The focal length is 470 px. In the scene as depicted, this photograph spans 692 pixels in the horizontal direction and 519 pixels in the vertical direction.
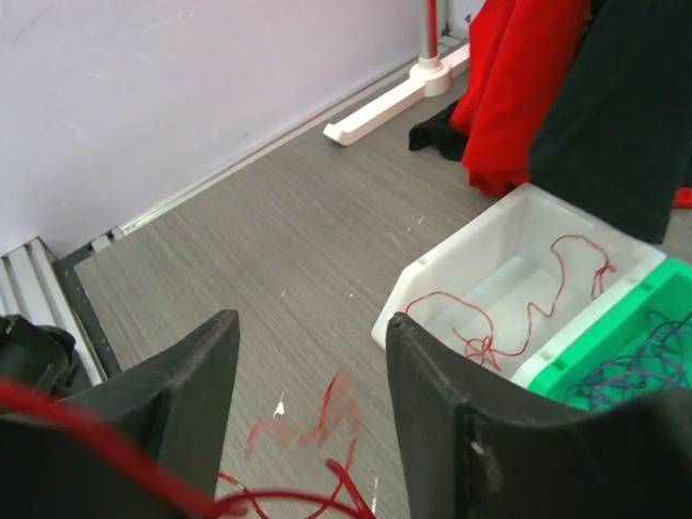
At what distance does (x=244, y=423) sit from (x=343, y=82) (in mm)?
582

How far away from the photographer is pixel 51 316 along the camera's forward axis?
1.618ft

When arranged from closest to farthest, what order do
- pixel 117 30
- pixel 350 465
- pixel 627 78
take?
pixel 627 78 → pixel 350 465 → pixel 117 30

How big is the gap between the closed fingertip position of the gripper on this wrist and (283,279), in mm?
337

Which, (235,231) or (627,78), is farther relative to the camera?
(235,231)

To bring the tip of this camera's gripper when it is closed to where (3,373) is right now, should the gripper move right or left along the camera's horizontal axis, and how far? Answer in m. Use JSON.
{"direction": "left", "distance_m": 0.212}

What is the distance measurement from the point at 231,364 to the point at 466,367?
74mm

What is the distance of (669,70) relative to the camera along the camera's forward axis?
0.763ft

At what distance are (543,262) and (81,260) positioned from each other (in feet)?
1.76

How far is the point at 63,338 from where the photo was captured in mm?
338

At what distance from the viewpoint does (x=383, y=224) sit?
0.51 metres

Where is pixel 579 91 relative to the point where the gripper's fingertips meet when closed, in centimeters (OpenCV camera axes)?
(13.5, -10.9, 10.5)

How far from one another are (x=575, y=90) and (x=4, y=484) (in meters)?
0.29

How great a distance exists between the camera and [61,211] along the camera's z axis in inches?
23.35

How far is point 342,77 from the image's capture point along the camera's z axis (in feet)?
2.51

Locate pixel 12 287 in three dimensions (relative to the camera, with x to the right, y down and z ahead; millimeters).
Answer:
(-401, 33, 535)

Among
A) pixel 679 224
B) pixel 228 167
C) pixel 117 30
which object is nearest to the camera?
pixel 679 224

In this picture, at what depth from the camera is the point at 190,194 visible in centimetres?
62.5

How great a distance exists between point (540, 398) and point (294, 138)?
0.61m

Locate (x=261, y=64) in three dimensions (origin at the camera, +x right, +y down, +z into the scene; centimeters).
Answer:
(-12.1, -27.8, 66.2)

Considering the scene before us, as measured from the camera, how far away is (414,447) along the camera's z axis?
109mm

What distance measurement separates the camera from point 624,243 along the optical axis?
0.35m

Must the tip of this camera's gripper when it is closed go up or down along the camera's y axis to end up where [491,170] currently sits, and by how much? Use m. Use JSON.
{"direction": "up", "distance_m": 0.091}

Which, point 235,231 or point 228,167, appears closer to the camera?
point 235,231

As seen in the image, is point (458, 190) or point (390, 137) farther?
point (390, 137)

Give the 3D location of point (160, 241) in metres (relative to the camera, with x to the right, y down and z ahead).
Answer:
(-0.223, -0.022, 0.551)

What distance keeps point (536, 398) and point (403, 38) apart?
826mm
